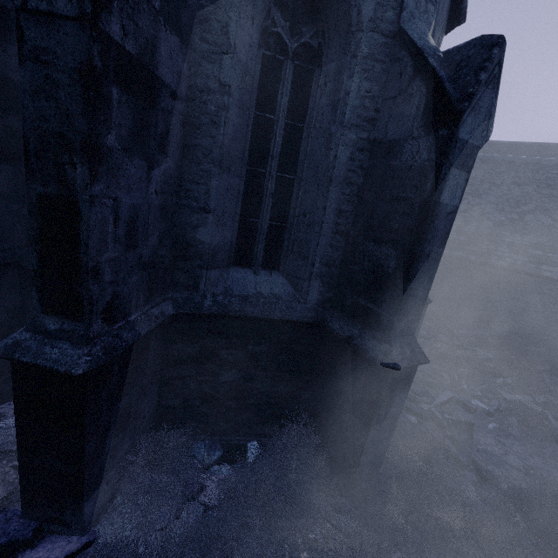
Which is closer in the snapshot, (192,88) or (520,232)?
(192,88)

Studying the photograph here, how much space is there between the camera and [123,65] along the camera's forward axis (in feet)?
6.64

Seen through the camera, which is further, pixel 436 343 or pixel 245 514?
pixel 436 343

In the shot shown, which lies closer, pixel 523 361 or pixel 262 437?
pixel 262 437

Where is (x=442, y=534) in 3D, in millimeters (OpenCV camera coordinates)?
(2011, 3147, 3432)

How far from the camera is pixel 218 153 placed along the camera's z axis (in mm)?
3150

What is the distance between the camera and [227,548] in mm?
2932

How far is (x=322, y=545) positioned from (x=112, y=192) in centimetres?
421

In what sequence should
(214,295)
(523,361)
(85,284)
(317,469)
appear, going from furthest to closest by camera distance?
(523,361) → (317,469) → (214,295) → (85,284)

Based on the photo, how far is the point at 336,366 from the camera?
3.67 meters

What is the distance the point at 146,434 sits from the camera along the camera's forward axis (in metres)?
3.57

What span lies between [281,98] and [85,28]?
2.29m

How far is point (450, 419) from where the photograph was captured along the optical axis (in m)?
5.77

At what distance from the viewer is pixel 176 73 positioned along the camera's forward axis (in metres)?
2.67

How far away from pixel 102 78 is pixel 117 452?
133 inches

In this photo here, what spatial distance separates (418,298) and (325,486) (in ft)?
9.04

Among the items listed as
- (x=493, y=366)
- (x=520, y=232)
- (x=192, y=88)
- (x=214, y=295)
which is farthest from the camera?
(x=520, y=232)

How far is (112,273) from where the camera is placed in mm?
2385

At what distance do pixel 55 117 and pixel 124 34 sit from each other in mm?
768

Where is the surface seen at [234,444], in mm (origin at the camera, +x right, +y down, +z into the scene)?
(-636, 2387, 4031)

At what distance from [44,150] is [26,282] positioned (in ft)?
10.2

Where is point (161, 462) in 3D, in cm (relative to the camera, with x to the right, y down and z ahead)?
(-150, 234, 356)

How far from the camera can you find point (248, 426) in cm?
400
